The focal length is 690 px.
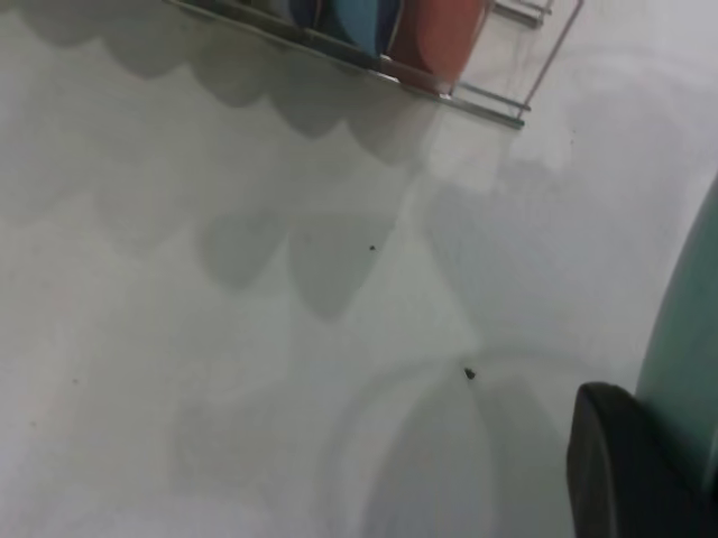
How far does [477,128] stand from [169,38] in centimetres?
14.9

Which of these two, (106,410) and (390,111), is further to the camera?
(390,111)

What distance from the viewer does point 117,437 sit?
0.218m

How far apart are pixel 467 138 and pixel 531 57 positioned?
0.083 m

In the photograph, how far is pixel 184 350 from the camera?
0.783 feet

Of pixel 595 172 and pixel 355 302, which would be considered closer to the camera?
pixel 355 302

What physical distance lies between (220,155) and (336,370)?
4.15 inches

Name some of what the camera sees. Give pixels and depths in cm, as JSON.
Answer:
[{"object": "rack", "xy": [470, 95], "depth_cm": 34.8}]

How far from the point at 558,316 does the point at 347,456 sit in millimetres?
112

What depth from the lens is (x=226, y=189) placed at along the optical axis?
278 millimetres

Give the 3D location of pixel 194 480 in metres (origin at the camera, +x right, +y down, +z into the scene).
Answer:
(-0.054, 0.064, 0.218)

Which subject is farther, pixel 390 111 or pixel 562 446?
pixel 390 111

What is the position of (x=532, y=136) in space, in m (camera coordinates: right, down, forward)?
(0.083, -0.071, 0.344)

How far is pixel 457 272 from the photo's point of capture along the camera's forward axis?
0.287m

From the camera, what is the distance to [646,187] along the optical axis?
1.135ft

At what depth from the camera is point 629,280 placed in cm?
31.0

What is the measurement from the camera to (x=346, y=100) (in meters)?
0.323

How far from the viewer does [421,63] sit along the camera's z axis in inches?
12.48
